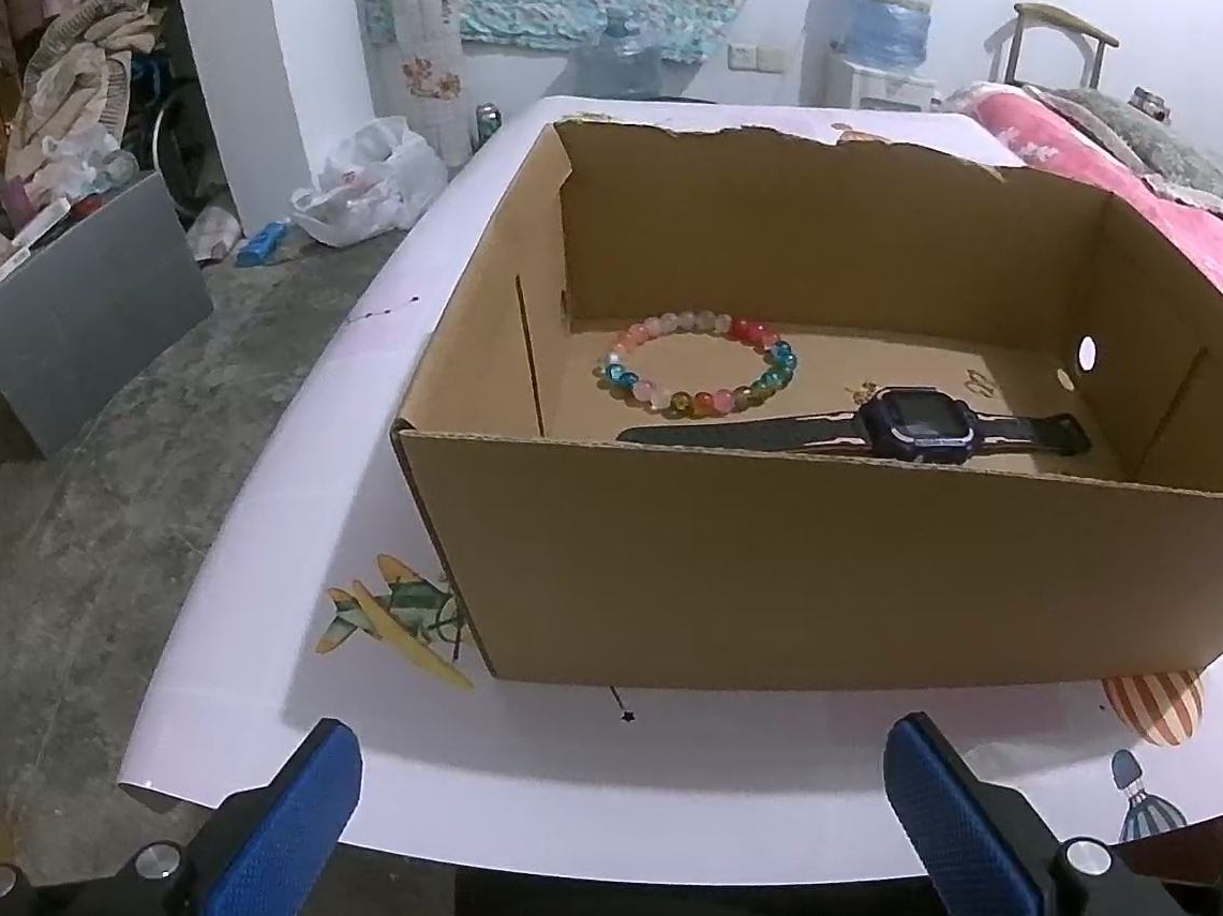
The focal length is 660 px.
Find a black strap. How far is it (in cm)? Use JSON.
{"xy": [819, 430], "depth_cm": 27.2}
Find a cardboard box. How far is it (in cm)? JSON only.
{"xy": [598, 560], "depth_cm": 15.3}
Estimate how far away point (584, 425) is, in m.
0.29
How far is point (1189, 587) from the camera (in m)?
0.15
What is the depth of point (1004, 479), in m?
0.12
